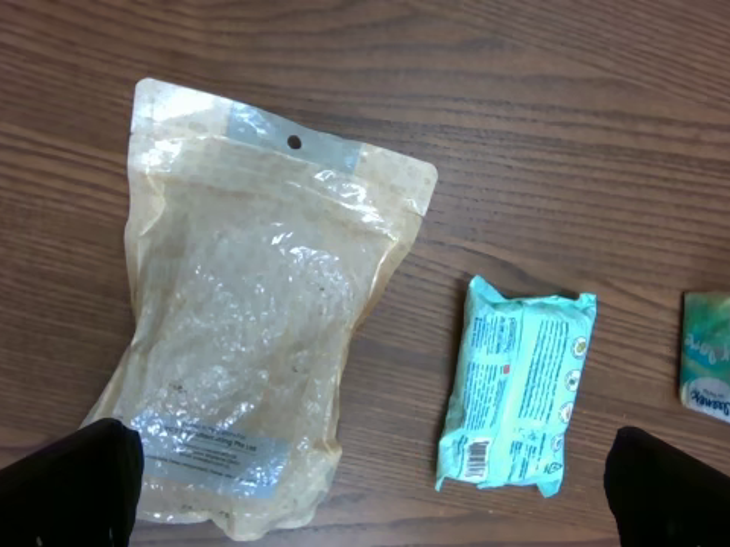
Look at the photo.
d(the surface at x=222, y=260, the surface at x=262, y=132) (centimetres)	6.8
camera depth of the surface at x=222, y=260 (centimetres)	24.3
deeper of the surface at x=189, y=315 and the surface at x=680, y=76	surface at x=680, y=76
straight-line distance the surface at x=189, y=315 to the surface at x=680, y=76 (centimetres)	32.2
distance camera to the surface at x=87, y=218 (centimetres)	26.8
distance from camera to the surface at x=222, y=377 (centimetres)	24.8
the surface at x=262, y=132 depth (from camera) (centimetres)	25.3
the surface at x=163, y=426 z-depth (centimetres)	24.5
